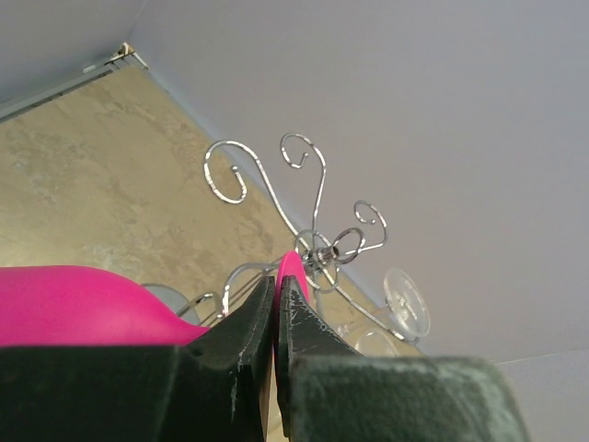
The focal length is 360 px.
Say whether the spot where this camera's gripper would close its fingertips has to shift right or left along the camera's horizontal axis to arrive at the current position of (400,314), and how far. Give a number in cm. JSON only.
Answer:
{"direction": "right", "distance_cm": 10.0}

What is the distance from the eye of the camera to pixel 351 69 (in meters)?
0.625

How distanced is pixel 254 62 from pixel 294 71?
0.079 meters

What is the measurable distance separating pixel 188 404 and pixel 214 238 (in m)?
0.630

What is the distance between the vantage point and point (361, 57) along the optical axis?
60.8cm

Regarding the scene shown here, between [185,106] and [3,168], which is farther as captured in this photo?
[185,106]

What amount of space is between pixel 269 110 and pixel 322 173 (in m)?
0.169

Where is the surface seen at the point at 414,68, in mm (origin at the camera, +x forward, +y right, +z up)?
(595, 193, 260)

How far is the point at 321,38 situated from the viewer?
60.6cm

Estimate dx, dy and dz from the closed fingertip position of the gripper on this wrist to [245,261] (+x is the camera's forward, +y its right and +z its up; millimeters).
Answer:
(533, -94, -45)

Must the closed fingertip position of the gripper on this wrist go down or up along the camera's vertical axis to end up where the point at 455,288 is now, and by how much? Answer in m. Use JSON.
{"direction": "down", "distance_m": 0.131}

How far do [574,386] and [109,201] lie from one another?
3.472 feet

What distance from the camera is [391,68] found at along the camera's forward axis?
1.987ft

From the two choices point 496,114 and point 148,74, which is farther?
point 148,74

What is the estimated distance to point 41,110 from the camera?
0.520m

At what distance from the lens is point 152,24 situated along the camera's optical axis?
0.672m

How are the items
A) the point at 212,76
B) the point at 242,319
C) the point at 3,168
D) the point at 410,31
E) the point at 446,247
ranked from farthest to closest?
the point at 446,247 → the point at 212,76 → the point at 410,31 → the point at 3,168 → the point at 242,319

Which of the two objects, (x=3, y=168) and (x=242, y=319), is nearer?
(x=242, y=319)

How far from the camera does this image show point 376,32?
57.9cm

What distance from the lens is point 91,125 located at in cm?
56.7

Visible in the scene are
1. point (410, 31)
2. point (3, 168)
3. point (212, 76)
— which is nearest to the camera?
point (3, 168)

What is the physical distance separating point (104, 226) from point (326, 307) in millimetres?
478

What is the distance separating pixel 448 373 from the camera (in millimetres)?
32

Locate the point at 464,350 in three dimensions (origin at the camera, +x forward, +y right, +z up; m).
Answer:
(0.989, 0.460, -0.351)

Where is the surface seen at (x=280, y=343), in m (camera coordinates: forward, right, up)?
(0.083, -0.004, -0.028)

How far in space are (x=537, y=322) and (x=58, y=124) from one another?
106.7cm

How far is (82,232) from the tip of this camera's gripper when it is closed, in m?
0.450
